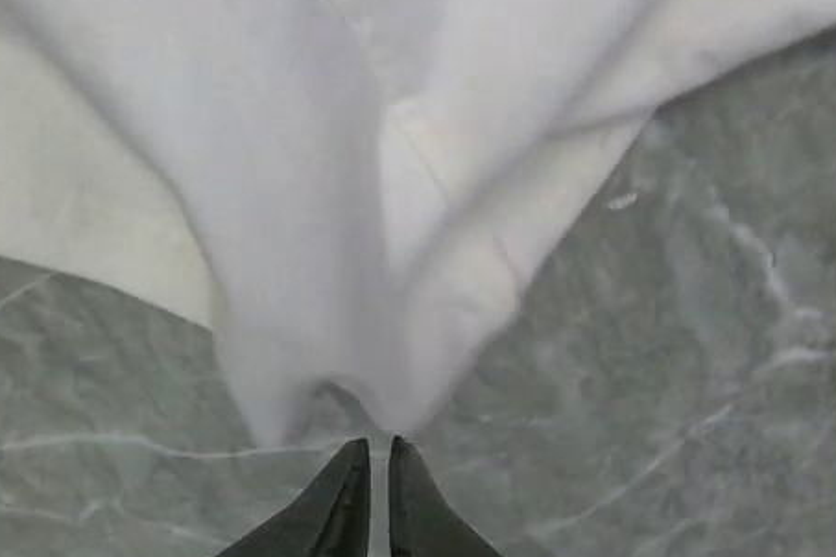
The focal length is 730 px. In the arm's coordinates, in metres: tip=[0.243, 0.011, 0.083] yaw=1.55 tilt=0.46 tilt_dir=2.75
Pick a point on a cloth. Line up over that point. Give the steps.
Cloth: pixel (322, 141)
Going straight down, the gripper lands at: (353, 362)
Error right in the picture ≈ -0.005 m
Error up in the picture ≈ 0.055 m
Picture right, in the arm's axes = (cos(yaw), sin(yaw)) = (cos(1.55), sin(1.55)) = (0.021, 1.000)
Picture up, in the arm's axes = (-sin(yaw), cos(yaw)) = (-1.000, 0.021)
Move = error right × picture right + error up × picture up = -0.005 × (0.021, 1.000) + 0.055 × (-1.000, 0.021) = (-0.055, -0.004) m
New position = tip + move = (0.243, 0.011) + (-0.055, -0.004) = (0.188, 0.007) m
Distance to move = √((-0.055)² + (-0.004)²) = 0.055 m
Already lined up (within 0.02 m)? 0.055 ≥ 0.02, so no
